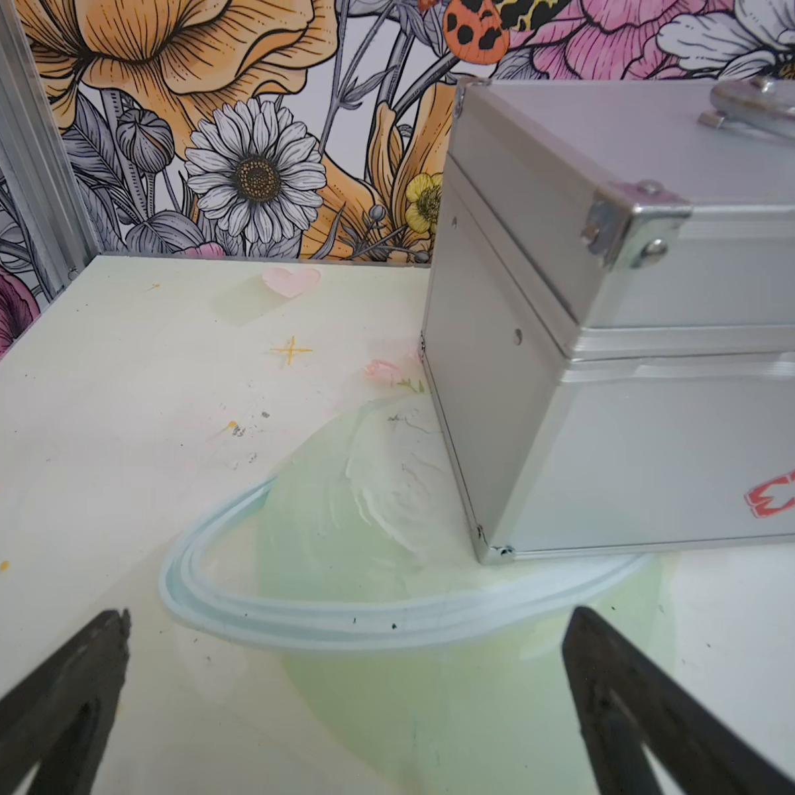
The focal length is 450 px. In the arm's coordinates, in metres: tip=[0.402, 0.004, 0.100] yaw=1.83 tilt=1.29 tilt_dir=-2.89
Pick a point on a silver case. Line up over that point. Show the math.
Silver case: at (636, 393)
Spot straight below the gripper: (345, 746)
Offset right in the image: about 0.087 m
Offset up in the image: about 0.064 m
Image right, in the arm's axes = (cos(yaw), sin(yaw)) = (cos(1.83), sin(1.83)) = (-0.256, 0.967)
Image up, in the arm's axes = (-sin(yaw), cos(yaw)) = (-0.967, -0.256)
Move = offset right * image right + offset up * image up = 0.087 * (-0.256, 0.967) + 0.064 * (-0.967, -0.256) = (-0.084, 0.068) m
Target = tip + move = (0.402, 0.004) + (-0.084, 0.068) = (0.318, 0.072) m
Length of the move = sqrt((-0.084)^2 + 0.068^2) = 0.108 m
Already lined up (within 0.02 m)? 0.108 >= 0.02, so no
